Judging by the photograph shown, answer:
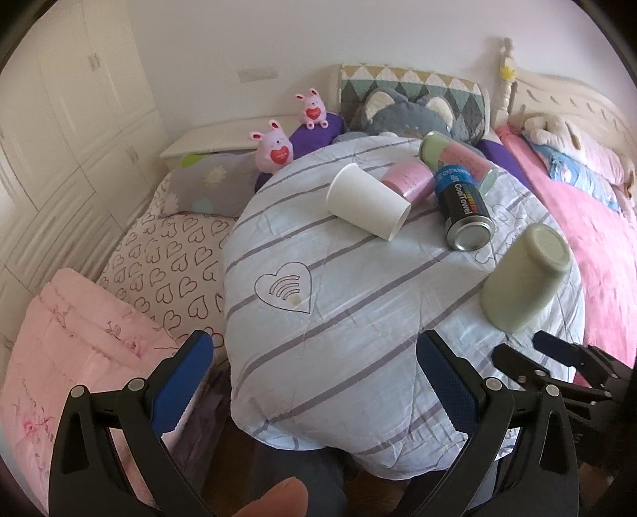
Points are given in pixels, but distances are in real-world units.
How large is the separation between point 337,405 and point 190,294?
76.2 cm

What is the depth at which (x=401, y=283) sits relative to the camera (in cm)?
25.1

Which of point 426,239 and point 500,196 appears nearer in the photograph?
point 426,239

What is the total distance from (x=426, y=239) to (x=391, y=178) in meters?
0.088

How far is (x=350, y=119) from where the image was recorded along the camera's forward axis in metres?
0.953

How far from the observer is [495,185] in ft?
1.117

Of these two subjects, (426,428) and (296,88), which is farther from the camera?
(296,88)

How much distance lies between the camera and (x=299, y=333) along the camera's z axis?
0.230 metres

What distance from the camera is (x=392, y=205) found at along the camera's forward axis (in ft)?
0.838

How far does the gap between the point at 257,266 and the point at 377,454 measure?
238 millimetres

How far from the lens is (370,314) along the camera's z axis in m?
0.233

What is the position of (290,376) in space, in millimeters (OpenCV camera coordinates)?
(-20, 105, 206)

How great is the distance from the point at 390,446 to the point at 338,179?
0.278 m

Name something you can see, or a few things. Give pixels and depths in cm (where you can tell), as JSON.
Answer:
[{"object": "pink cup", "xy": [410, 181], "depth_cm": 28.1}, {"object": "black CoolTowel can", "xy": [464, 210], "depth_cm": 23.5}, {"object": "pink blanket", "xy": [59, 350]}, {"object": "bed", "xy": [589, 222]}, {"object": "white paper cup", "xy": [366, 201], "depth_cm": 26.3}]

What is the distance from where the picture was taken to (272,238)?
12.21 inches

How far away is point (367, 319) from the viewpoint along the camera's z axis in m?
0.230

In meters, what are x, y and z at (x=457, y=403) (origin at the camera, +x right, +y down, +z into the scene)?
(0.052, 0.051, 0.066)

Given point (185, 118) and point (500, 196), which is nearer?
point (500, 196)
